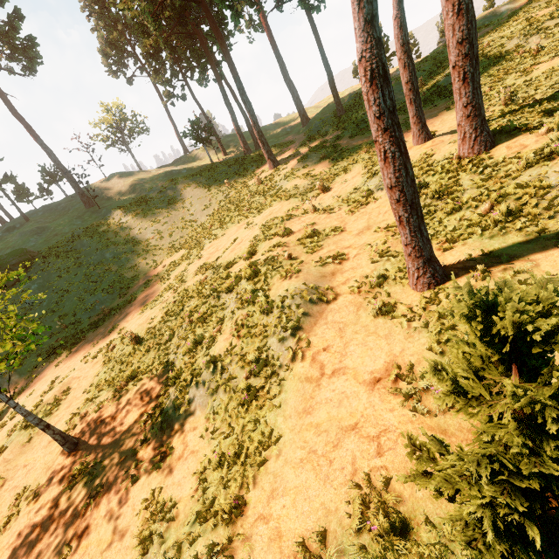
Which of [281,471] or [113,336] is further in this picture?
[113,336]

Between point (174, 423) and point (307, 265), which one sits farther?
point (307, 265)

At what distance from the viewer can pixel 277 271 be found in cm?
1049

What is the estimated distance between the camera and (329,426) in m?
5.40

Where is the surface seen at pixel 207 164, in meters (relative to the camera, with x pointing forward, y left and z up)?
(36.94, 9.52, 15.18)

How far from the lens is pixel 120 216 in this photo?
31438 millimetres

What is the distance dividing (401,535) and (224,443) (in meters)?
4.21

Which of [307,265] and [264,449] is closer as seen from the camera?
[264,449]

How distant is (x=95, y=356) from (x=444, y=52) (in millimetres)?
36720

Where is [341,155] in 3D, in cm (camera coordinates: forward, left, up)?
(1944, -434, 866)

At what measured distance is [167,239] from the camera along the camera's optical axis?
26.9 m

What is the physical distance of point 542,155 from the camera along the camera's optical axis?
7445mm

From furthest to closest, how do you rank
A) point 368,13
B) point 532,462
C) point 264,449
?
point 264,449
point 368,13
point 532,462

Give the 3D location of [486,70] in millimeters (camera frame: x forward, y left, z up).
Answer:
(17734, -13107, 13273)

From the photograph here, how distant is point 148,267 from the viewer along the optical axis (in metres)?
24.8

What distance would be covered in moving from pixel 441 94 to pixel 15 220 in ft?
180

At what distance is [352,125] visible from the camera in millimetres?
23359

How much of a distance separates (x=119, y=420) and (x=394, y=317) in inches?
406

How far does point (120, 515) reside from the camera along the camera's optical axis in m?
6.82

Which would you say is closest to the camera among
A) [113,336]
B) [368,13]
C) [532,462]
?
[532,462]

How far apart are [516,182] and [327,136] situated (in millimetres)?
22735

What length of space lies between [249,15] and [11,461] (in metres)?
49.5

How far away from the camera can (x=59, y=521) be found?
25.8 feet
